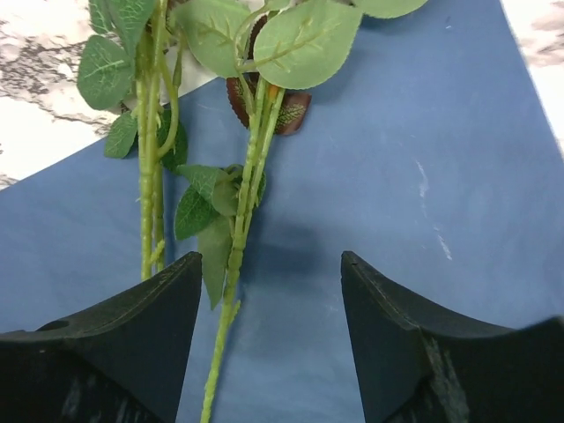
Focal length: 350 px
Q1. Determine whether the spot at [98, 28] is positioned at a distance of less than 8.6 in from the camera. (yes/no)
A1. Yes.

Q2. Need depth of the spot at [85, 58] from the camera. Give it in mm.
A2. 161 mm.

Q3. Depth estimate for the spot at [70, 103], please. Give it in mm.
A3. 179 mm.

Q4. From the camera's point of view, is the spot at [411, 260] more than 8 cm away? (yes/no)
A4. Yes.

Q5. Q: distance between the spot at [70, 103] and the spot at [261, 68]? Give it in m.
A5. 0.110 m.

